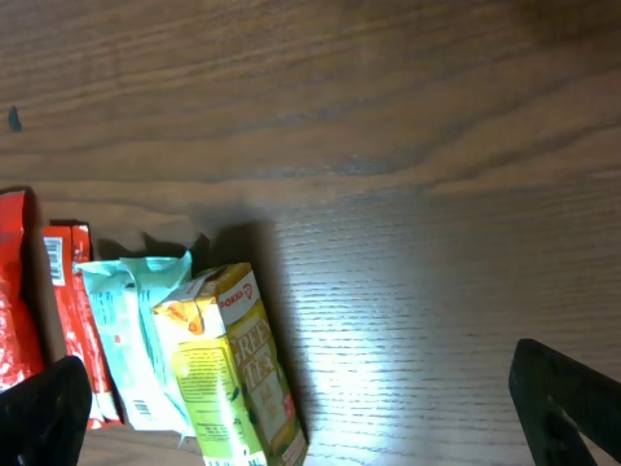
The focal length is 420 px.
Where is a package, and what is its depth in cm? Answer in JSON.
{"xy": [210, 316], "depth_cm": 20.8}
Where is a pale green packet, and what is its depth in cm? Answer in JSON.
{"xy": [130, 284], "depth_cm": 25.3}
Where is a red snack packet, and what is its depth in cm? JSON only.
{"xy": [66, 240], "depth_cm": 28.1}
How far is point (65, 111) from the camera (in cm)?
26.5
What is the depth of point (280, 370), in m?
0.255
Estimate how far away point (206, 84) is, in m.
0.237
